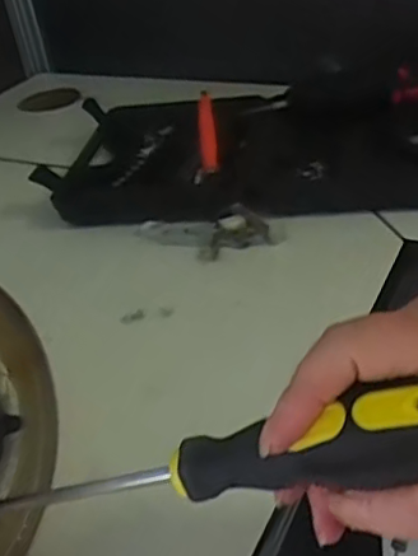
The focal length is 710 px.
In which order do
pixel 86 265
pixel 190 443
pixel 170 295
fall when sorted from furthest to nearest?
pixel 86 265, pixel 170 295, pixel 190 443

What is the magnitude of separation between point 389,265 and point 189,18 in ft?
1.61

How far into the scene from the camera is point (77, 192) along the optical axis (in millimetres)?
619

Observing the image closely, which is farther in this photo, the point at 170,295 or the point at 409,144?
the point at 409,144

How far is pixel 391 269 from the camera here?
1.696 ft

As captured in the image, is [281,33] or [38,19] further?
[38,19]

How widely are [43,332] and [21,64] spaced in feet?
2.00

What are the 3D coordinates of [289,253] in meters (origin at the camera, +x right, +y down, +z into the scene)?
(0.061, -0.018, 0.529)

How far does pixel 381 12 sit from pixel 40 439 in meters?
0.57

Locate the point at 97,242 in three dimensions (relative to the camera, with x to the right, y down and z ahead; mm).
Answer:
(-91, -30, 588)

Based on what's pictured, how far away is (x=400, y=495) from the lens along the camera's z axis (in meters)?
0.21

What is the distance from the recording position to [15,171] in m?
0.71

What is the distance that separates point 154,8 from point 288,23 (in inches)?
7.44

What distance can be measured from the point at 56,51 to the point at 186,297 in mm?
612

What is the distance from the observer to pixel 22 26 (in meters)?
0.97

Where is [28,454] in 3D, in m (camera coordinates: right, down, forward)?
(-0.089, 0.088, 0.362)

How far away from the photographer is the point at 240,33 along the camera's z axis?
0.84 m

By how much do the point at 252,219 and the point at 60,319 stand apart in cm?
16.6

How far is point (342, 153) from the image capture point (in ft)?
2.01

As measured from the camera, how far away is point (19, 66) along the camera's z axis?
99.7 centimetres

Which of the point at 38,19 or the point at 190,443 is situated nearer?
the point at 190,443

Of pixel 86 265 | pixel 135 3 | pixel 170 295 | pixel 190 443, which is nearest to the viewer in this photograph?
pixel 190 443

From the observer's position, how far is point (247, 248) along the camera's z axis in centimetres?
54.3
